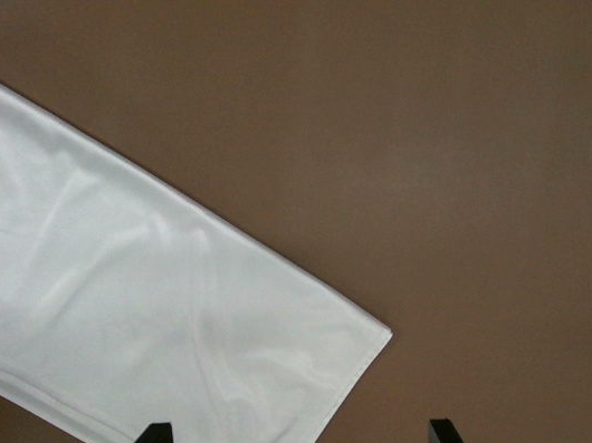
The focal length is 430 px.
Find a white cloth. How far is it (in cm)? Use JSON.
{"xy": [129, 311], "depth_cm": 56.3}
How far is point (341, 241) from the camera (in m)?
0.56
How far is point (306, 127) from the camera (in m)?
0.54
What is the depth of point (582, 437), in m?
0.59
